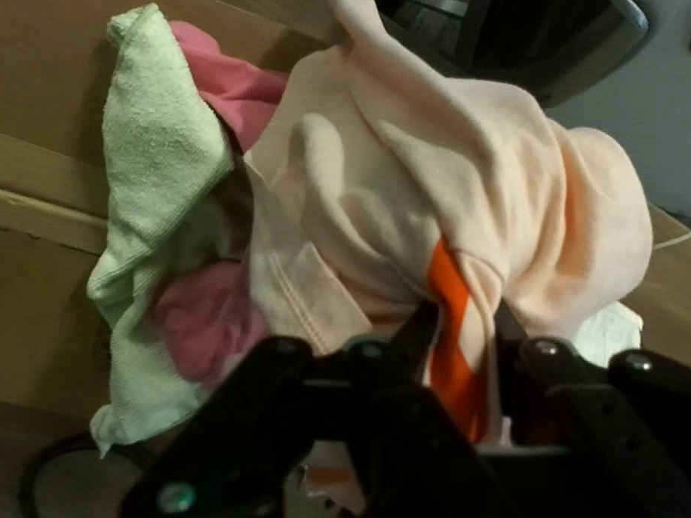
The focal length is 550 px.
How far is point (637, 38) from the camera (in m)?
0.378
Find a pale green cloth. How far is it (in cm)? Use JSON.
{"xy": [168, 153], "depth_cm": 35.3}
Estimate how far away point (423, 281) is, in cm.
15.3
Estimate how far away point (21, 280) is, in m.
0.425
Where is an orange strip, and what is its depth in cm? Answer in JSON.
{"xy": [460, 384], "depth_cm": 10.5}
